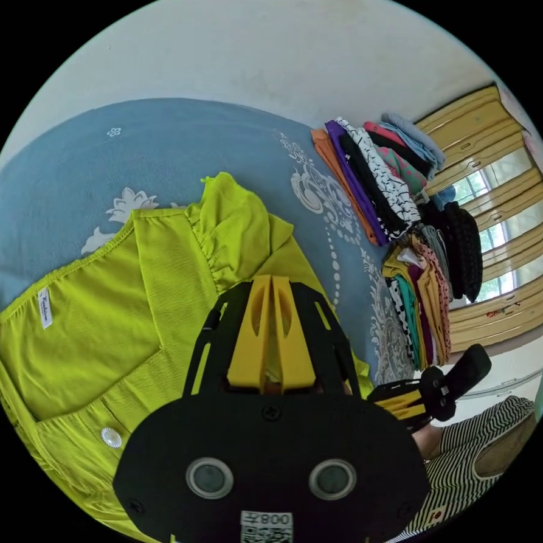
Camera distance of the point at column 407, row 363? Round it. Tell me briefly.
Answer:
Depth: 0.44 meters.
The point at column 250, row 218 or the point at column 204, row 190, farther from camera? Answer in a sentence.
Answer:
My answer is the point at column 204, row 190.
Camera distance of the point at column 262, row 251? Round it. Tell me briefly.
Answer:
Maybe 0.22 meters.
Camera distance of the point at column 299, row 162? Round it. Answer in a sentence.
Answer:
It's 0.42 meters away.
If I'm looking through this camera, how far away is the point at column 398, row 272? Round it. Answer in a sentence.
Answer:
It's about 0.45 meters away.
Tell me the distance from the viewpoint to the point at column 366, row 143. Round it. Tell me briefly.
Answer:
Approximately 0.40 meters.
